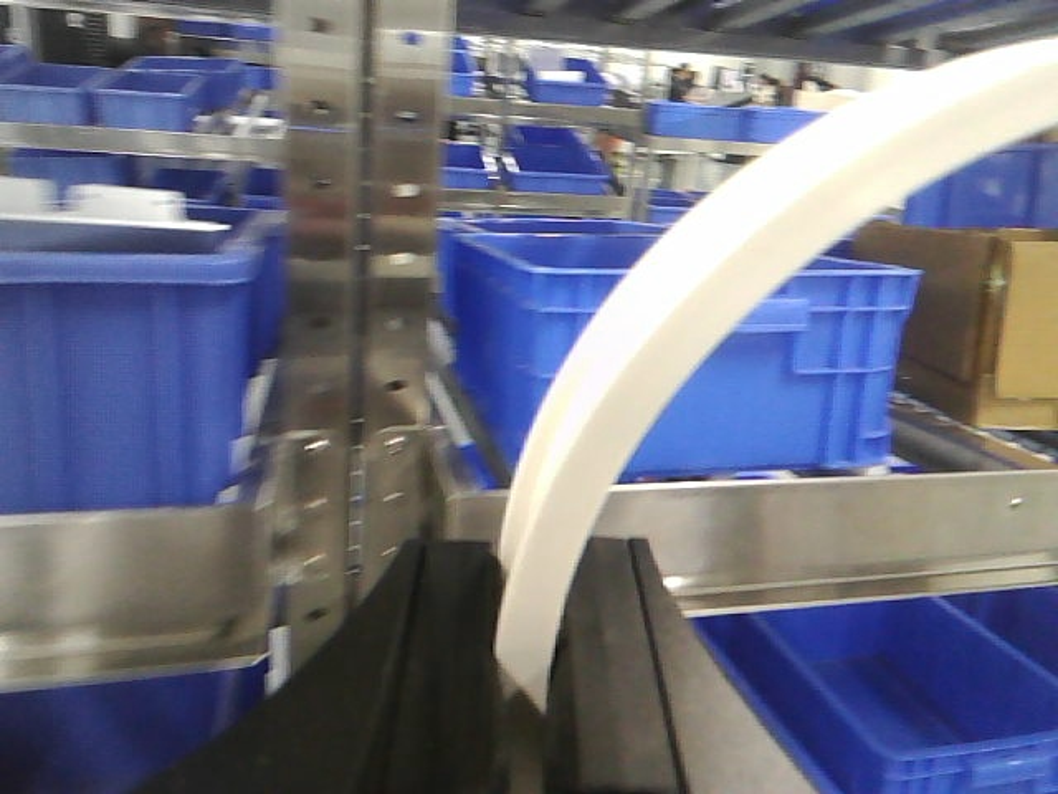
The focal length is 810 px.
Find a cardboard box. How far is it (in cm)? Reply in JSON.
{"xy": [979, 356], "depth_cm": 81.0}
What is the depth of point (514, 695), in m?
0.092
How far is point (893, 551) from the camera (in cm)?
63.8
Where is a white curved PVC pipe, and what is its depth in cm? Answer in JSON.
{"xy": [901, 136], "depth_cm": 8.3}
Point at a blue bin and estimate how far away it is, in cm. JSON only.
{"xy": [791, 396], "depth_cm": 65.5}
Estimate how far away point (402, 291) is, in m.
0.587
